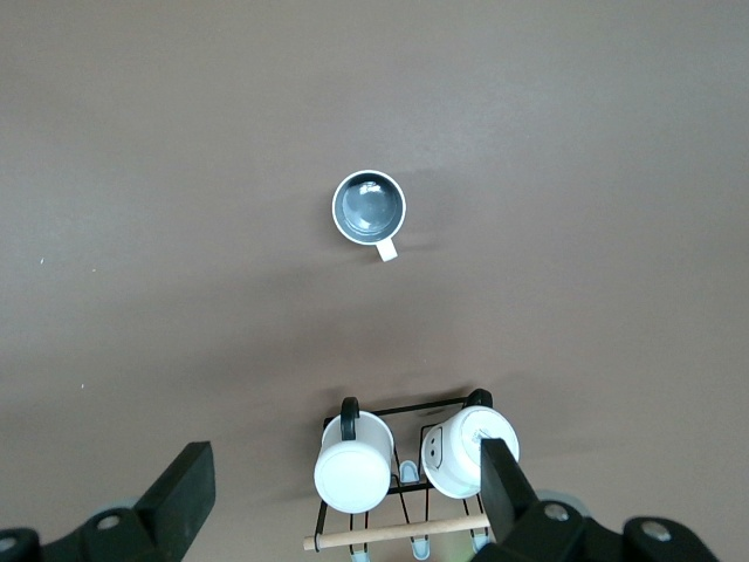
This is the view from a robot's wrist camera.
From this photo, how wide is the cup seen at (368, 199)? In inches, please. A rough figure will do. Digits only.

3

Quick one: depth of the cup seen at (368, 199)? In inches, please. A rough figure will do. Digits only.

22

